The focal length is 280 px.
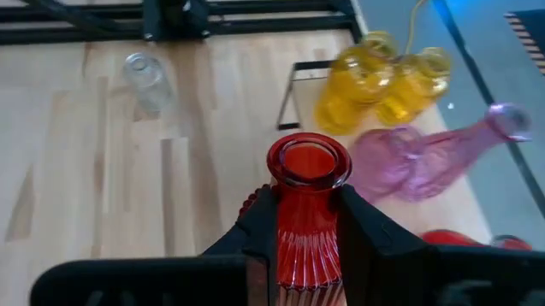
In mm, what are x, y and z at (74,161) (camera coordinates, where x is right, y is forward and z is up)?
(-317, 446, -14)

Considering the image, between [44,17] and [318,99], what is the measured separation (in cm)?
55.4

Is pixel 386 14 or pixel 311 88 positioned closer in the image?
pixel 311 88

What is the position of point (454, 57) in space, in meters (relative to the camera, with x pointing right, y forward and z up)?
(1.202, 1.791, 0.629)

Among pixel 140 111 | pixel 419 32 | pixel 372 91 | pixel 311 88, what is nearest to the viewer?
pixel 372 91

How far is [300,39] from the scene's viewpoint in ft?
1.938

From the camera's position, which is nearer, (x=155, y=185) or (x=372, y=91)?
(x=372, y=91)

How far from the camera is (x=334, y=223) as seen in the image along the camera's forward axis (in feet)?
0.267

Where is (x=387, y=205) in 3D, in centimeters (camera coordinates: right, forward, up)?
(13.7, 32.8, -6.3)

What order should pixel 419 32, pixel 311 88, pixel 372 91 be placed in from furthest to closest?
pixel 419 32 > pixel 311 88 > pixel 372 91

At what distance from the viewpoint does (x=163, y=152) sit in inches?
18.42

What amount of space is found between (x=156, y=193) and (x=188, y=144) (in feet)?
0.311

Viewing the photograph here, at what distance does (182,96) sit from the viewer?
51.1 cm

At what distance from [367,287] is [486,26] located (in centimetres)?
258.4

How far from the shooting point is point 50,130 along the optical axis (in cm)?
46.1

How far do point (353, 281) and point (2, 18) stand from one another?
73.6 cm

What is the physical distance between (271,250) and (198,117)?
1.519ft

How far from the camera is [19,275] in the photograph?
0.382 m

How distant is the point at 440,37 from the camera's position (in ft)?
6.071

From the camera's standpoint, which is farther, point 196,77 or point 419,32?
point 419,32

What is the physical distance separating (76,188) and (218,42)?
1.202 ft

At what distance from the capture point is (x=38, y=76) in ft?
1.621

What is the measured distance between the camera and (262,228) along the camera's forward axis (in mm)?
72
